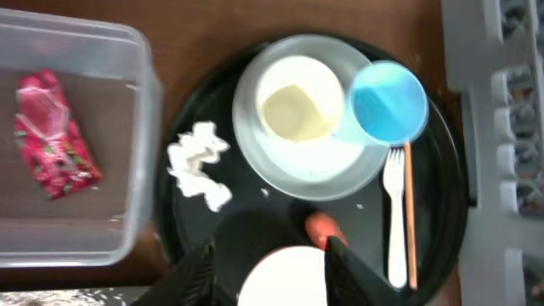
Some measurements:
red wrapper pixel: (53, 134)
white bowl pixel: (289, 287)
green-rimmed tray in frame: N
